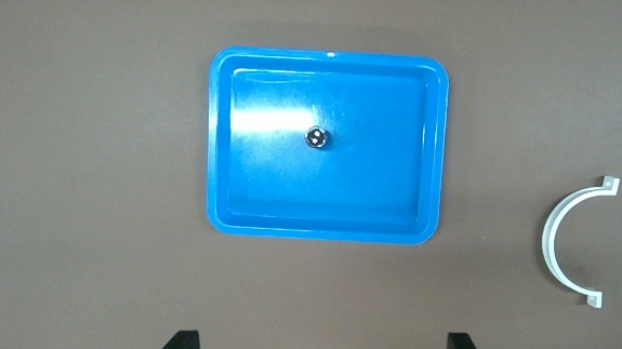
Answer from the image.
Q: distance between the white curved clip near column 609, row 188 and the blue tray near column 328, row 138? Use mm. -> approximately 418 mm
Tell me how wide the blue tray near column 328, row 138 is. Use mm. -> approximately 334 mm
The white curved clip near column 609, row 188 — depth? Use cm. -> approximately 60.9 cm
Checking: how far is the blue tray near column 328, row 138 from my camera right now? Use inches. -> approximately 24.4 in
